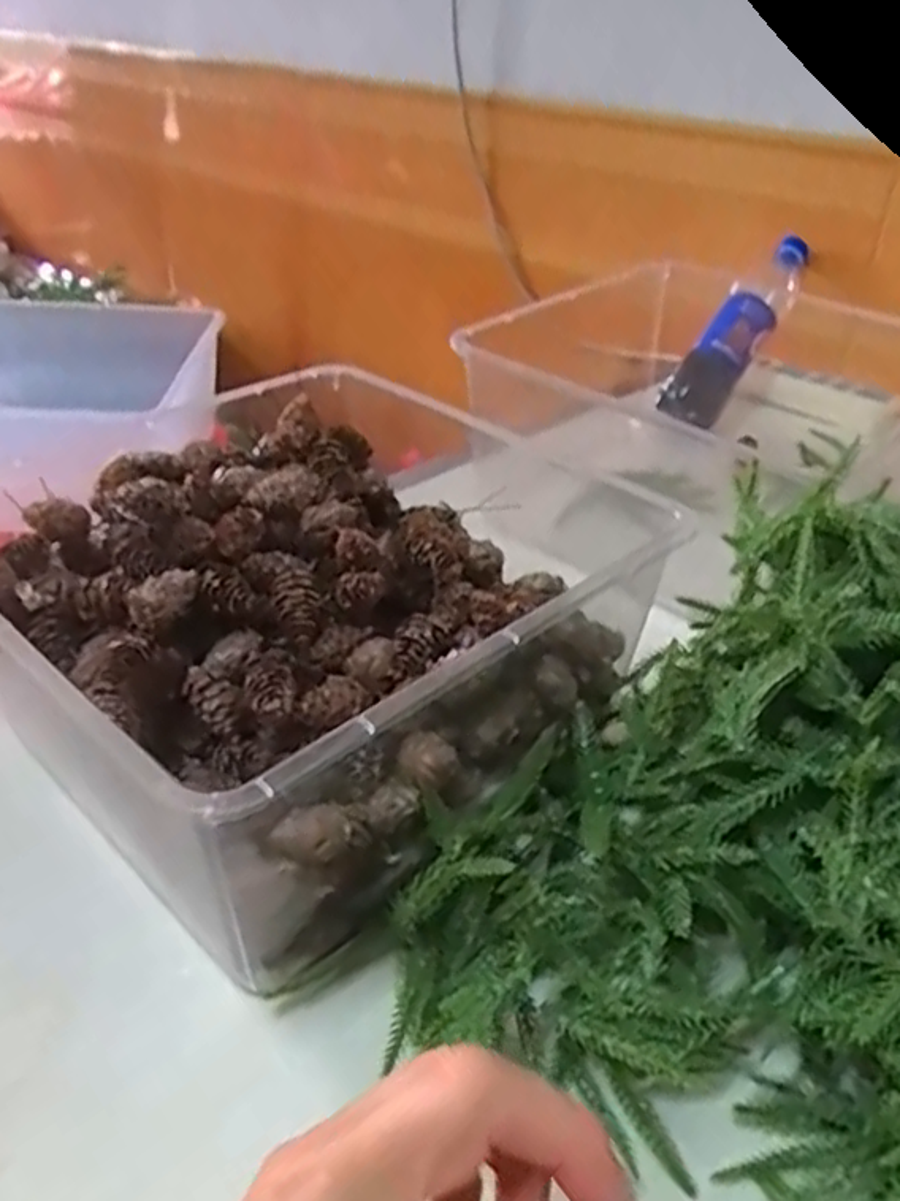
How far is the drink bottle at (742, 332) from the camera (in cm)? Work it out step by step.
Edge pixels: (800, 237), (678, 419)
Physical span ~ 21.8 cm
Span in the image = sqrt((800 - 678)**2 + (419 - 237)**2) = 219 px
Focal length ~ 920 px
Depth = focal length * physical span / span in the image = 920 * 21.8 / 219 = 91.6 cm
